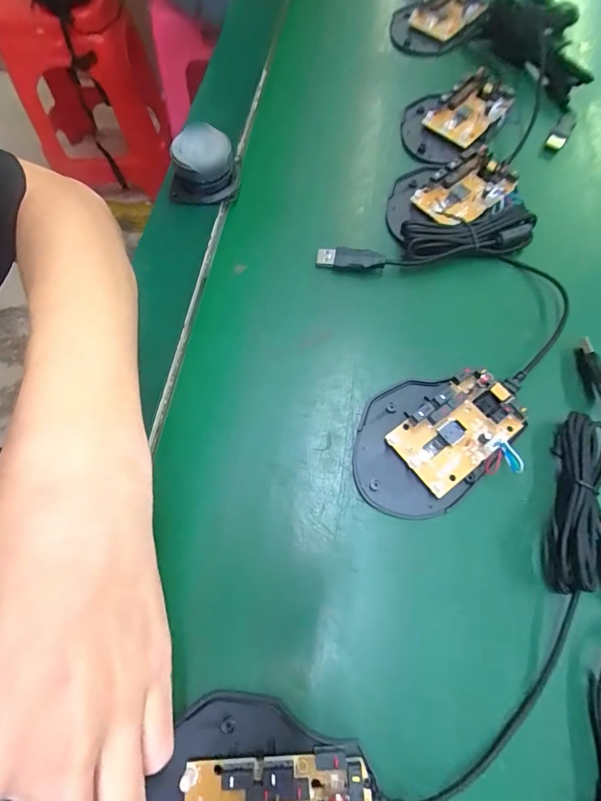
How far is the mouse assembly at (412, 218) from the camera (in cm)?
29.7
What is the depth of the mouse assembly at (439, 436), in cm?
23.5
